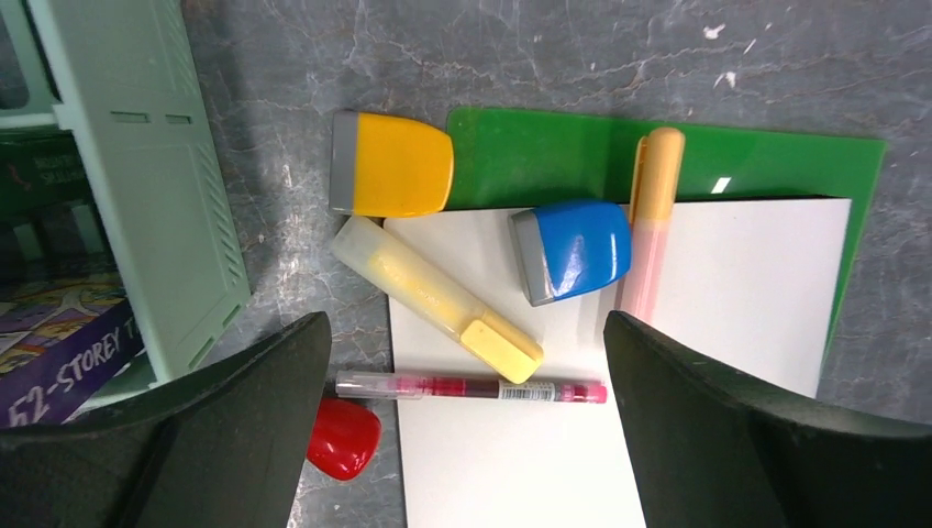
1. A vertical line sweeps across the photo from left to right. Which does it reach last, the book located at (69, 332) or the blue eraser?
the blue eraser
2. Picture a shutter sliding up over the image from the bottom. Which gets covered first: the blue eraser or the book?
the book
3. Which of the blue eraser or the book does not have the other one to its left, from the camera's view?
the book
